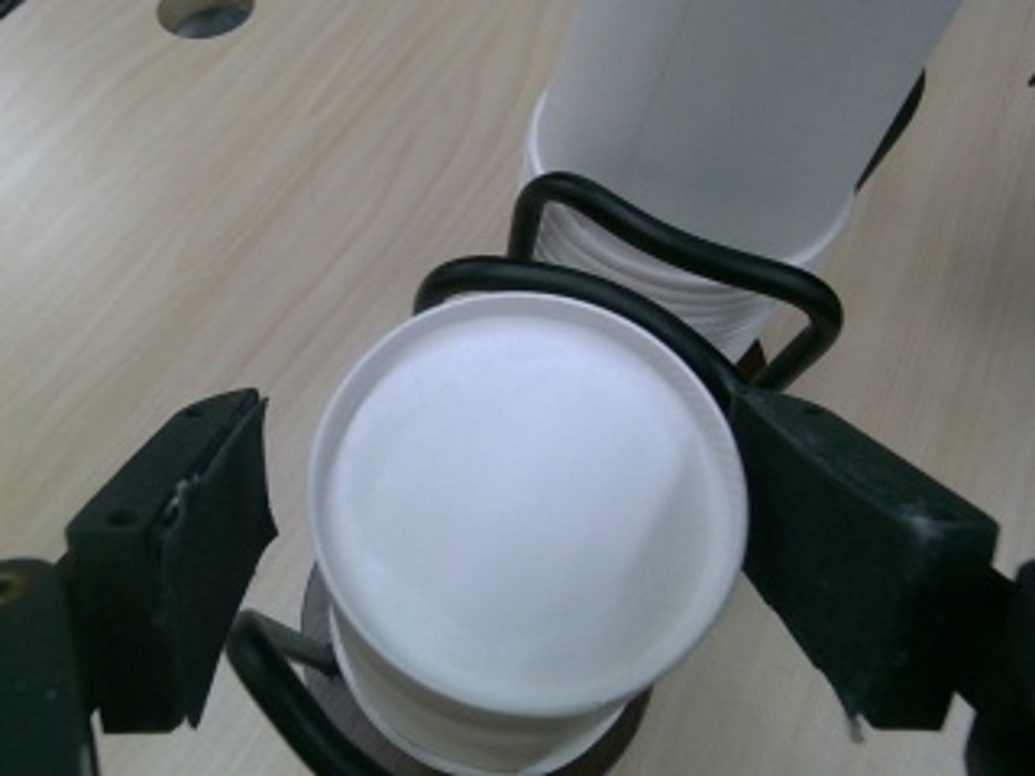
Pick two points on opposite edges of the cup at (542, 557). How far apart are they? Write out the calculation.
Actual size ≈ 5.7 cm
Edges: (356, 364), (659, 678)
Size in the image = √((659 − 356)² + (678 − 364)²) = 436 px
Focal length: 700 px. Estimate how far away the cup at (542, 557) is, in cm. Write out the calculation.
Distance = focal length × actual size ÷ size in the image = 700 × 5.7 ÷ 436 = 9.2 cm
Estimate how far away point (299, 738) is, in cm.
9.3
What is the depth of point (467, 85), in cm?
32.6
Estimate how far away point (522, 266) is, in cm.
12.6
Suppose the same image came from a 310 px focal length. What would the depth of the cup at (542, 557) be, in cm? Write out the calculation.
Distance = focal length × actual size ÷ size in the image = 310 × 5.7 ÷ 436 = 4.1 cm
